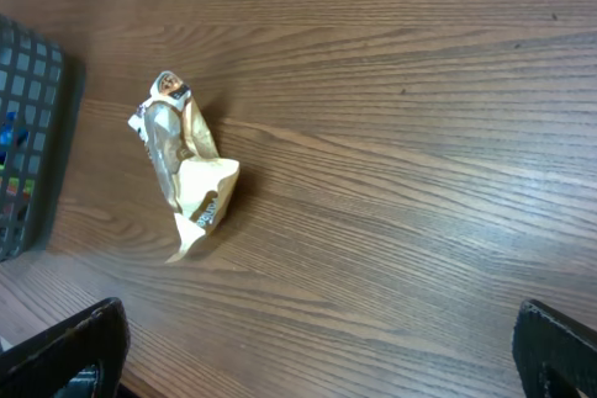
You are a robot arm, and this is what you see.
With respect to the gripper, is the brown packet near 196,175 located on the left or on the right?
Left.

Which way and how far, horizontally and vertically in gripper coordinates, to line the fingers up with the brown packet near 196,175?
12.7 centimetres left, 10.0 centimetres down.

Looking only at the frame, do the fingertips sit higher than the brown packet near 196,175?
No.

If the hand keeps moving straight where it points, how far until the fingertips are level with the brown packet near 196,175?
30.1 centimetres.

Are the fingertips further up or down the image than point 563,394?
Up.

